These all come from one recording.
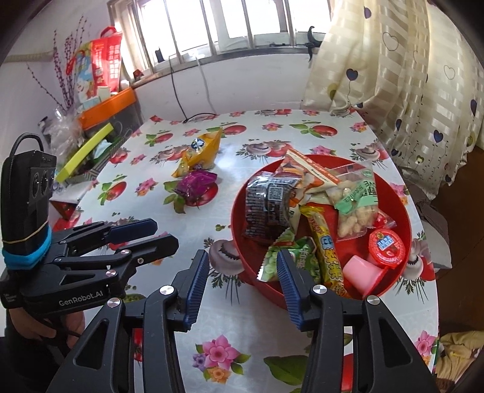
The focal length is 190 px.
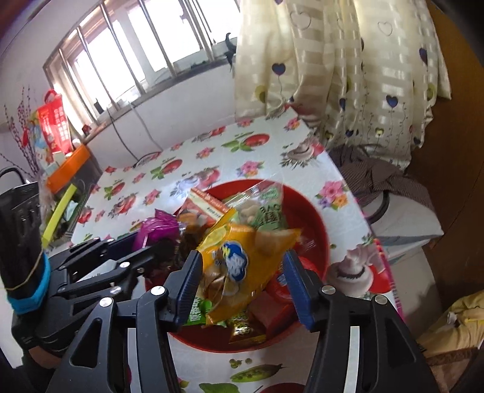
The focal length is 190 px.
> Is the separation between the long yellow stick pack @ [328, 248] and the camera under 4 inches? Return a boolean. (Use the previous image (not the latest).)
false
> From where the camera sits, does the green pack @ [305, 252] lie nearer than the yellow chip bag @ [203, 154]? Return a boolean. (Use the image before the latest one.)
true
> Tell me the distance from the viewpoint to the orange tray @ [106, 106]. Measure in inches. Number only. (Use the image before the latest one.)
19.6
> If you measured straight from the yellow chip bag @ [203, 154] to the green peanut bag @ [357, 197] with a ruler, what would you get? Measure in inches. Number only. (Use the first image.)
10.0
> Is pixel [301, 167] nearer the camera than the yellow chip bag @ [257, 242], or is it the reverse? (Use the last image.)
yellow chip bag @ [257, 242]
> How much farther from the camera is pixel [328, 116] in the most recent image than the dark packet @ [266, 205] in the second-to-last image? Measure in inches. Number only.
13.6
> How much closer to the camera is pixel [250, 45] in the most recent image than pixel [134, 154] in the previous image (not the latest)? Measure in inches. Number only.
5.7
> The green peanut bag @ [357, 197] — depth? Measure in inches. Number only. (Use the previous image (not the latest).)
7.2
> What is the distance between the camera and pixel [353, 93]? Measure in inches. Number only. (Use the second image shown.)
17.5
